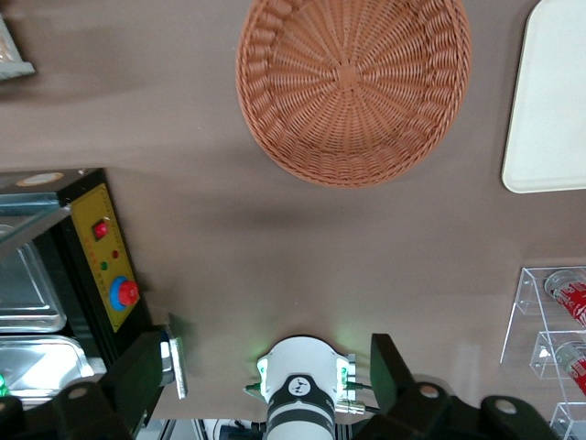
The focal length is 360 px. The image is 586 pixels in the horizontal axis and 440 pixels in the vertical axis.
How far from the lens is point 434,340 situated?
27.41 inches

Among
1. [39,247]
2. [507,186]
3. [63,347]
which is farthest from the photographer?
[63,347]

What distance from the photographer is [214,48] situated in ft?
1.61

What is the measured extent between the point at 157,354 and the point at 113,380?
0.104 ft

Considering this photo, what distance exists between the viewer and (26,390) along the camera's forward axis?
0.64 meters

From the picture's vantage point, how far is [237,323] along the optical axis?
0.70m

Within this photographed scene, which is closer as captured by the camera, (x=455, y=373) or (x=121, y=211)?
(x=121, y=211)

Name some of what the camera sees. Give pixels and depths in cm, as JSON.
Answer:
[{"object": "tray", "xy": [549, 91], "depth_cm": 48.8}, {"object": "basket", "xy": [353, 87], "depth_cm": 49.5}]

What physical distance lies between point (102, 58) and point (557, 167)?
68.9cm

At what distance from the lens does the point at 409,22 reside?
1.480 feet

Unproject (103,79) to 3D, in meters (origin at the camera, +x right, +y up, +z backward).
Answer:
(-0.282, 0.213, -0.516)

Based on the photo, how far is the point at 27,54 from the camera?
50.7cm

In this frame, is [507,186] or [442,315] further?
[442,315]

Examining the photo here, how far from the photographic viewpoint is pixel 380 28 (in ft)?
1.51

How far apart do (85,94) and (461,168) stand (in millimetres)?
579

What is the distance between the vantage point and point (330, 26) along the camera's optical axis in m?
0.46

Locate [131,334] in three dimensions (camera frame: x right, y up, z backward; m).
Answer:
(-0.298, -0.198, -0.640)

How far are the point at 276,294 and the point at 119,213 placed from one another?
314 millimetres
